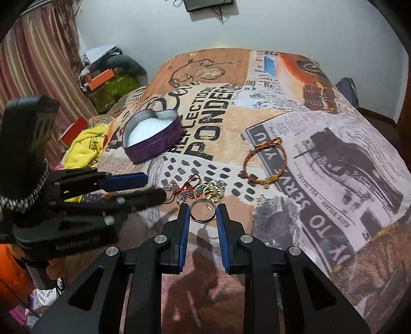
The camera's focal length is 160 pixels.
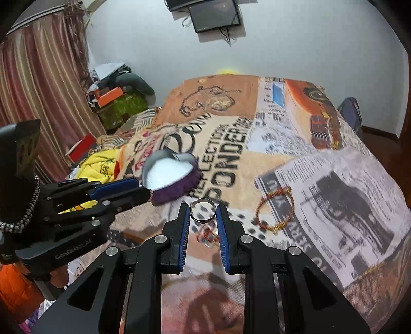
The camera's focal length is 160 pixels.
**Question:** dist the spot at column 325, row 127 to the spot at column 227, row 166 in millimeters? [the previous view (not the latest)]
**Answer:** 172 mm

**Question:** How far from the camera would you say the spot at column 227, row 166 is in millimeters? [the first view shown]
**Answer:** 201 mm

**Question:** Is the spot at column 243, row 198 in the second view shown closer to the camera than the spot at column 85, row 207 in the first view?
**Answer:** Nope

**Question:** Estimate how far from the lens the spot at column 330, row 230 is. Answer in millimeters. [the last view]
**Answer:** 139 mm

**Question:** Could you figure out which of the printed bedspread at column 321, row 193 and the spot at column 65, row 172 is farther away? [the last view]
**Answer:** The spot at column 65, row 172

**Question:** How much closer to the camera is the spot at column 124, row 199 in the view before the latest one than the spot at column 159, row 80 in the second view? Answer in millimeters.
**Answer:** 1373 mm

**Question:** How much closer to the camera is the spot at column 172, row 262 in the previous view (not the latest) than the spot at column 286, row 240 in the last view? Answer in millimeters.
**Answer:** 103 mm

